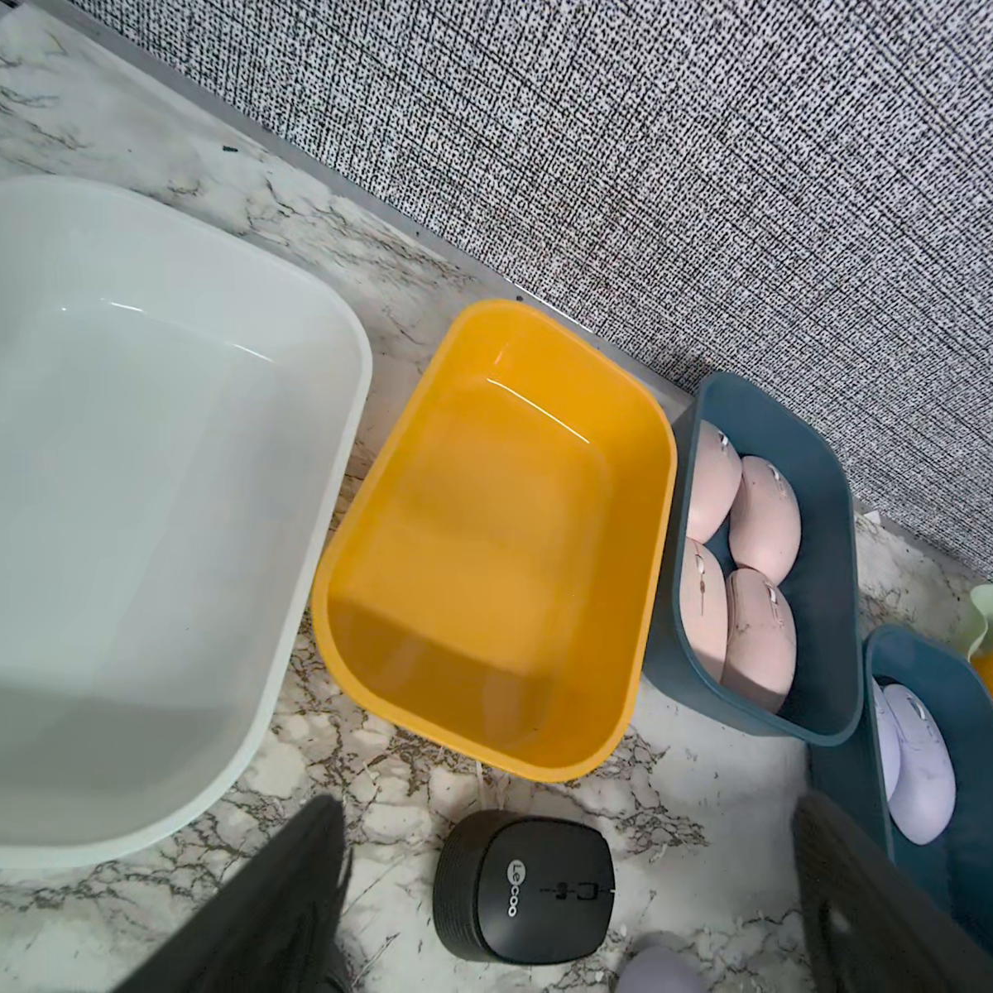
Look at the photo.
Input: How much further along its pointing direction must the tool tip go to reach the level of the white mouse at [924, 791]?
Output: Roughly 20.8 cm ahead of the tips.
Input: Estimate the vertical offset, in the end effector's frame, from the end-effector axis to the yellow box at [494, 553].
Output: Shift 9.0 cm down.
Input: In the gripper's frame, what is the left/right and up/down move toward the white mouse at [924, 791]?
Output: Shift 26.5 cm right and 26.6 cm down.
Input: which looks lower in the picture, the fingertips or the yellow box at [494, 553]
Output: In the picture, the fingertips appear lower than the yellow box at [494, 553].
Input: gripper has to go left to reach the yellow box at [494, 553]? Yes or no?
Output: Yes.
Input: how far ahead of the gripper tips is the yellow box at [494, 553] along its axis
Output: It's 22.8 cm.
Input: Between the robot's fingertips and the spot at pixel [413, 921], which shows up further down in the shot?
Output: The spot at pixel [413, 921] is further down in the shot.
